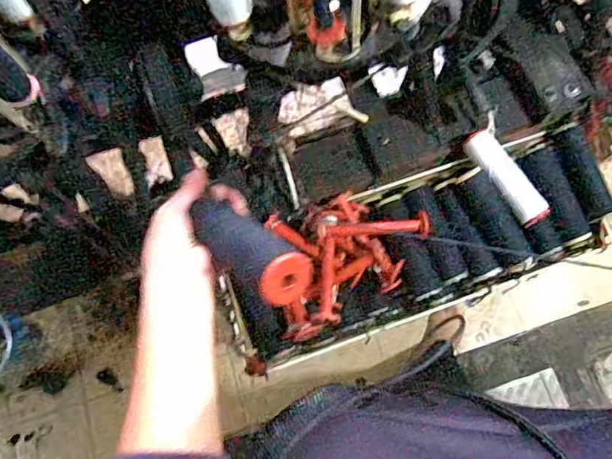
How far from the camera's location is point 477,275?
28.14 inches

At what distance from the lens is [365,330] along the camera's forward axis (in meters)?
0.733

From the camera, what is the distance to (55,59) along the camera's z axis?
0.579 m

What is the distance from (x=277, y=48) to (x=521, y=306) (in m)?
1.053

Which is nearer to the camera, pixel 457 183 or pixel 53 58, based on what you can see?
pixel 53 58

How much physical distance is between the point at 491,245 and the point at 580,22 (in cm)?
35.7

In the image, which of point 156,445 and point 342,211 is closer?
point 156,445

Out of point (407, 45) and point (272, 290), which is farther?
point (407, 45)

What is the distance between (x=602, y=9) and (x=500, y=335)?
0.861 metres

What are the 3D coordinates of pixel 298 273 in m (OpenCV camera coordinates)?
(-0.006, 0.034, 0.379)

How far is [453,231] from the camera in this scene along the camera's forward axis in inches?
27.97

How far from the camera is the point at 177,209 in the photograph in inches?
18.04

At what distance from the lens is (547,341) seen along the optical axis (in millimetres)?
1258

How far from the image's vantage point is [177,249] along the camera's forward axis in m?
0.440

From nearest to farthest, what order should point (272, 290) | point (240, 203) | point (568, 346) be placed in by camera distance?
point (272, 290)
point (240, 203)
point (568, 346)

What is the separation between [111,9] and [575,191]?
70.5 cm

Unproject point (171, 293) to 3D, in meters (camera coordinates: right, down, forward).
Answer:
(-0.113, 0.054, 0.422)

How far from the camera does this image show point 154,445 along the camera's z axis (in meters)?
0.375

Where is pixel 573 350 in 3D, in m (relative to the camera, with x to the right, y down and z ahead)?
(0.707, 0.321, 1.240)

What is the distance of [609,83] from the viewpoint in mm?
728

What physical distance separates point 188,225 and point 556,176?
56.9 centimetres

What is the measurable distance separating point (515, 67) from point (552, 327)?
820mm

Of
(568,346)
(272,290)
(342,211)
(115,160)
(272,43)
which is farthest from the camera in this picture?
(568,346)
